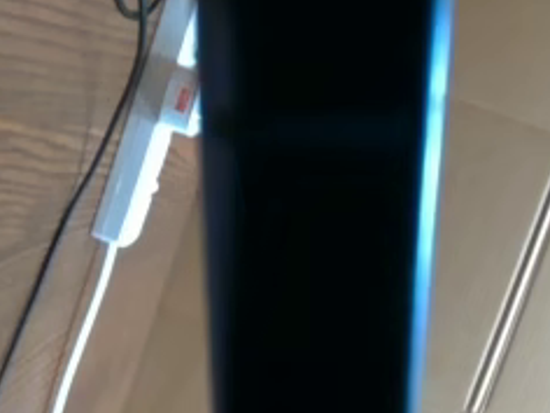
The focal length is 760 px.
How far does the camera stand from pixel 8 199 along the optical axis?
0.426 metres

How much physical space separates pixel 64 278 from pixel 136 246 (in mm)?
201

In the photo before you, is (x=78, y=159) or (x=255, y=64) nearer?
(x=255, y=64)

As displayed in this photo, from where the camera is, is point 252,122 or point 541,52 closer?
point 252,122

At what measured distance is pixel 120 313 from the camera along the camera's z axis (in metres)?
0.811

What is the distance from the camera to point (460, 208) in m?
0.981

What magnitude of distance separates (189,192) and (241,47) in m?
0.924

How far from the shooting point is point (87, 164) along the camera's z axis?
53.2 cm

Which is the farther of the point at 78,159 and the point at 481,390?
the point at 481,390

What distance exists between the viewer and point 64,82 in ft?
1.460

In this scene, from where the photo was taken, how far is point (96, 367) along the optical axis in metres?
0.786

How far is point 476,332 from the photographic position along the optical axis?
3.261 ft

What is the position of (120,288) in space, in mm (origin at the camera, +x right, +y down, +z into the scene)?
(-154, 81, 770)

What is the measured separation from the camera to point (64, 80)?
1.456 ft

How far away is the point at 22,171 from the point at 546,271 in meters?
0.748

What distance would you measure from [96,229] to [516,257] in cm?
59.5

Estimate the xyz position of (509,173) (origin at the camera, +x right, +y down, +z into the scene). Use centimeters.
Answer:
(30.5, -4.3, 97.2)

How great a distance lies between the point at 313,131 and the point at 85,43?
0.435 metres

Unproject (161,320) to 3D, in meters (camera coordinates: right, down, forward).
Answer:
(-0.152, 0.154, 1.040)

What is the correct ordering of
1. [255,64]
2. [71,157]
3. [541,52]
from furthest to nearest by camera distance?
1. [541,52]
2. [71,157]
3. [255,64]

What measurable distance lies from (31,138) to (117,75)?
121 millimetres

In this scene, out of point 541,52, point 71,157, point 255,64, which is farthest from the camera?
point 541,52

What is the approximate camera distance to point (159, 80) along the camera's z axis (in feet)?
1.906
